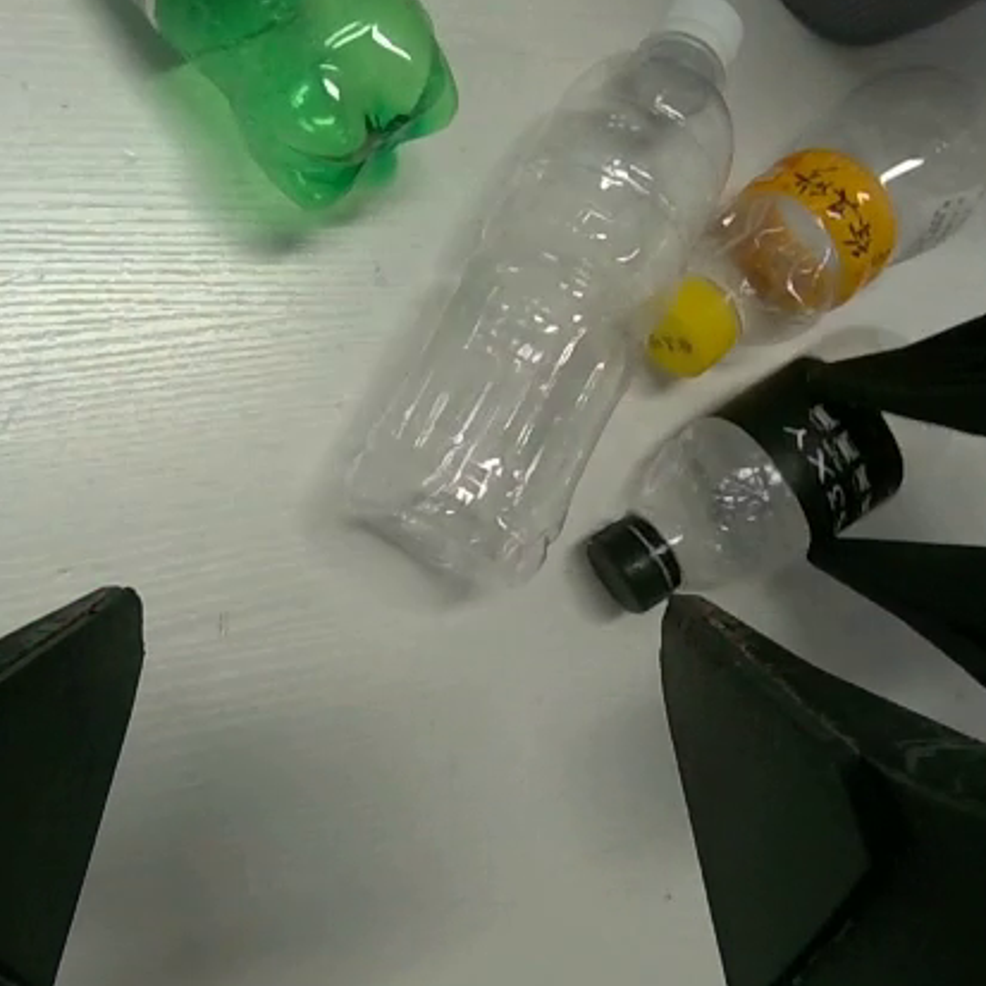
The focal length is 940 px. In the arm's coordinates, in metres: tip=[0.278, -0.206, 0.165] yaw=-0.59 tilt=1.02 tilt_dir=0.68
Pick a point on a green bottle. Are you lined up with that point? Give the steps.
Green bottle: at (318, 48)
Spot straight below the gripper: (203, 589)
Error right in the image ≈ 0.013 m
Error up in the image ≈ 0.141 m
Image right, in the arm's axes = (cos(yaw), sin(yaw)) = (cos(-0.59), sin(-0.59)) = (0.831, -0.556)
Image up, in the arm's axes = (-sin(yaw), cos(yaw)) = (0.556, 0.831)
Move = error right × image right + error up × image up = 0.013 × (0.831, -0.556) + 0.141 × (0.556, 0.831) = (0.089, 0.110) m
New position = tip + move = (0.278, -0.206) + (0.089, 0.110) = (0.367, -0.096) m
Length of the move = √(0.089² + 0.110²) = 0.141 m
Lined up (within 0.02 m)? 0.141 ≥ 0.02, so no
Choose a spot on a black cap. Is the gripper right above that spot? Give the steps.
Black cap: at (631, 557)
Spot straight below the gripper: (203, 589)
Error right in the image ≈ 0.139 m
Error up in the image ≈ 0.010 m
Image right, in the arm's axes = (cos(yaw), sin(yaw)) = (cos(-0.59), sin(-0.59)) = (0.831, -0.556)
Image up, in the arm's axes = (-sin(yaw), cos(yaw)) = (0.556, 0.831)
Move = error right × image right + error up × image up = 0.139 × (0.831, -0.556) + 0.010 × (0.556, 0.831) = (0.121, -0.069) m
New position = tip + move = (0.278, -0.206) + (0.121, -0.069) = (0.399, -0.275) m
Length of the move = √(0.121² + (-0.069)²) = 0.139 m
Lined up (within 0.02 m)? 0.139 ≥ 0.02, so no
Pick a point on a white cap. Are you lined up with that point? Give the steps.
White cap: at (695, 13)
Spot straight below the gripper: (203, 589)
Error right in the image ≈ 0.147 m
Error up in the image ≈ 0.191 m
Image right, in the arm's axes = (cos(yaw), sin(yaw)) = (cos(-0.59), sin(-0.59)) = (0.831, -0.556)
Image up, in the arm's axes = (-sin(yaw), cos(yaw)) = (0.556, 0.831)
Move = error right × image right + error up × image up = 0.147 × (0.831, -0.556) + 0.191 × (0.556, 0.831) = (0.228, 0.077) m
New position = tip + move = (0.278, -0.206) + (0.228, 0.077) = (0.506, -0.129) m
Length of the move = √(0.228² + 0.077²) = 0.241 m
Lined up (within 0.02 m)? 0.241 ≥ 0.02, so no
